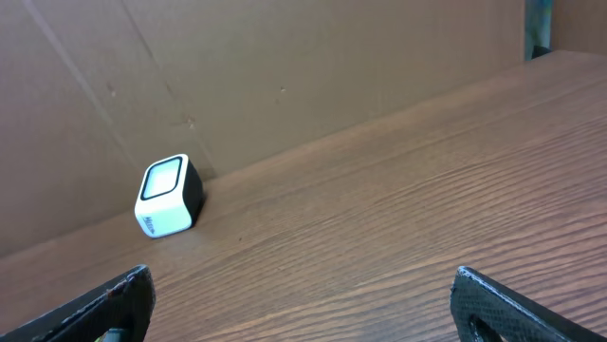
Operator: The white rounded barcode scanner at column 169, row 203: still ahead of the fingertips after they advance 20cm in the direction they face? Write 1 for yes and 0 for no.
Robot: 1
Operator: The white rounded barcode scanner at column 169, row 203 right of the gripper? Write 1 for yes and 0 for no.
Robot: 0
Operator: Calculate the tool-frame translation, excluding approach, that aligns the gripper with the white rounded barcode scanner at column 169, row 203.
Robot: 21.2cm left and 18.1cm down
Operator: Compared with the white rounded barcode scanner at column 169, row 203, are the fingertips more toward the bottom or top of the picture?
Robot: bottom
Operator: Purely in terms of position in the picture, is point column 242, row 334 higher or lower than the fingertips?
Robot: lower
